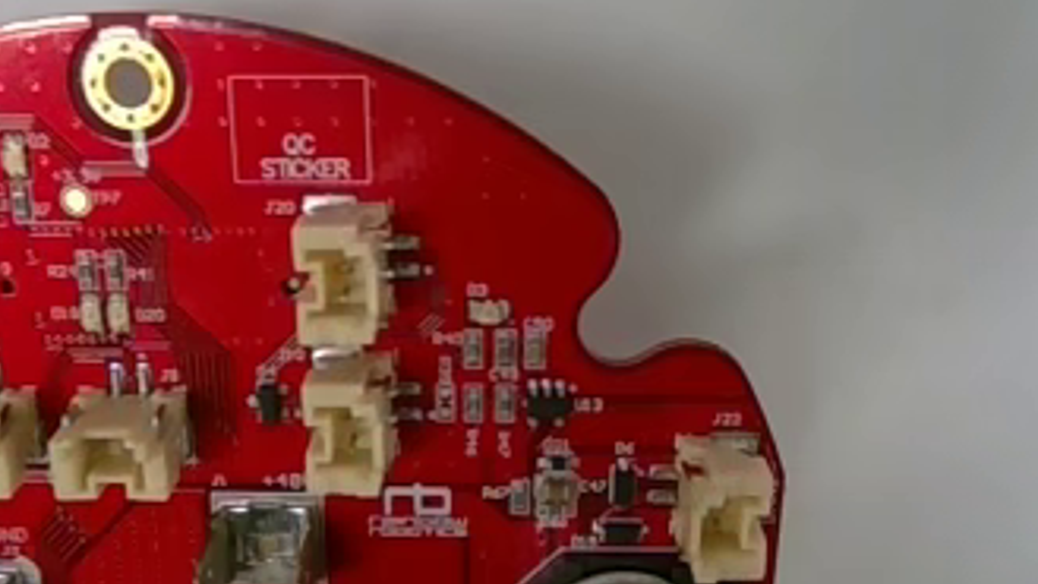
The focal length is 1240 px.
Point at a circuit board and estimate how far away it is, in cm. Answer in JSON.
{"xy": [1, 364], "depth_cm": 9.2}
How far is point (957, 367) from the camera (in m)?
0.12
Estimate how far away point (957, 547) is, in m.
0.13
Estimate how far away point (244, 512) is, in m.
0.10
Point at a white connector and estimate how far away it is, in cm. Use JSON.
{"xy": [724, 500], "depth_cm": 9.1}
